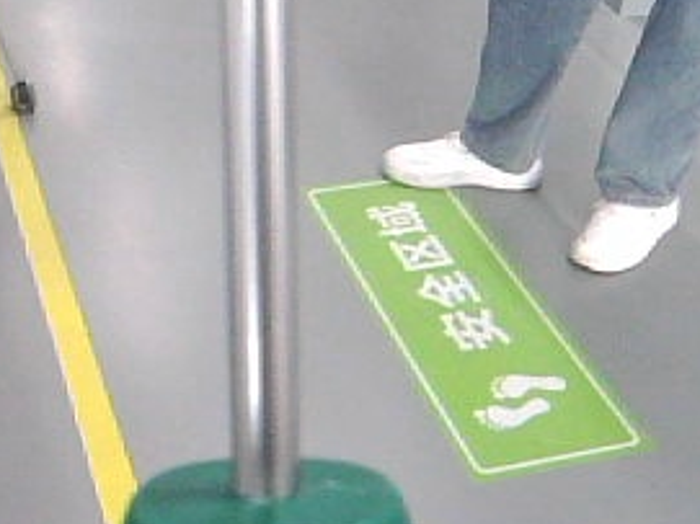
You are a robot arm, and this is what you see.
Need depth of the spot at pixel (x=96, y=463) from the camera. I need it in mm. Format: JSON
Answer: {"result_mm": 1645}
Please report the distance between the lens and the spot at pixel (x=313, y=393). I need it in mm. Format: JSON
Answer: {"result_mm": 1806}
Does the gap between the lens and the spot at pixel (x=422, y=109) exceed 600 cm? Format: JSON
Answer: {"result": false}
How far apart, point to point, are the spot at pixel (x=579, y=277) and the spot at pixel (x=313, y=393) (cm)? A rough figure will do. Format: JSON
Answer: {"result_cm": 55}
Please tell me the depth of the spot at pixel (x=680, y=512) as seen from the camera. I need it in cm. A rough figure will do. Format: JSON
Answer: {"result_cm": 169}
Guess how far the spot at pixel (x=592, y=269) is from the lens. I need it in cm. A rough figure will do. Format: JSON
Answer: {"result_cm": 212}
